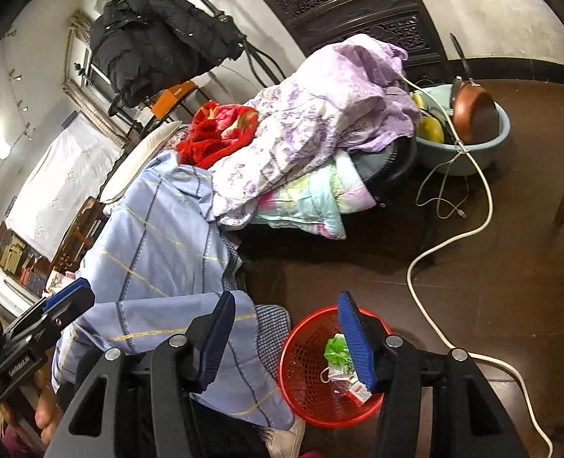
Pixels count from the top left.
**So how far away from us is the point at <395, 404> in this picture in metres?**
Around 0.046 metres

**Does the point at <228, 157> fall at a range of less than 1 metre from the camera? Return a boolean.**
True

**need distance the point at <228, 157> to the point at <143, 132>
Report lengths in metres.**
Around 1.525 metres

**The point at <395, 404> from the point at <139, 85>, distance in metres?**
Around 1.079 metres

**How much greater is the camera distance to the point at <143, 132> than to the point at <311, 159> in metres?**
Around 1.207 metres

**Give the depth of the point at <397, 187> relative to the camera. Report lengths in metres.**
Around 0.336 metres

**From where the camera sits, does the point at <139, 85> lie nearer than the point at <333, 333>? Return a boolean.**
False

